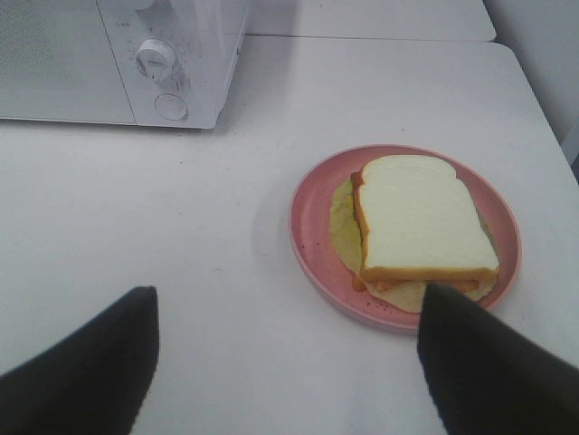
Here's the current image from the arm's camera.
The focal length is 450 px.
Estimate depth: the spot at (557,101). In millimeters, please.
579 millimeters.

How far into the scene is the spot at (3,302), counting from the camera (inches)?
15.6 inches.

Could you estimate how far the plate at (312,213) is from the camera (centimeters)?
44.5 centimeters.

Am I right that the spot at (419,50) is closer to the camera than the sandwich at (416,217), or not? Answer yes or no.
No.

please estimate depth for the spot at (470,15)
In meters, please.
0.733 meters.

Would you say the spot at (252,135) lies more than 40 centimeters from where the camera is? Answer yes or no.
Yes.

